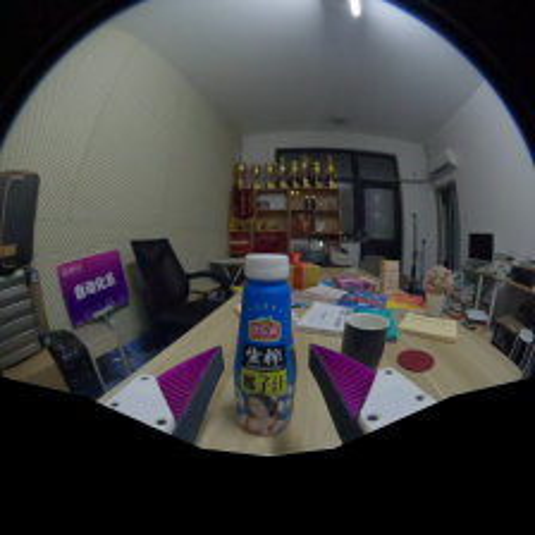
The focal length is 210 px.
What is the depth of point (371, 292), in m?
0.77
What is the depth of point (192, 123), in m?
1.89
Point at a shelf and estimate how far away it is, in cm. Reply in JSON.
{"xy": [287, 204], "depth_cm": 314.8}
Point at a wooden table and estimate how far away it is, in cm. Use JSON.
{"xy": [218, 330], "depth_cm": 50.9}
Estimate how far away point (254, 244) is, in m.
3.26
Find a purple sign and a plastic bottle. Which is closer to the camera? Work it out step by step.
Purple sign: pixel (91, 287), depth ≈ 94.5 cm
Plastic bottle: pixel (268, 354), depth ≈ 17.8 cm
Depths: 17.8 < 94.5
Closer: plastic bottle
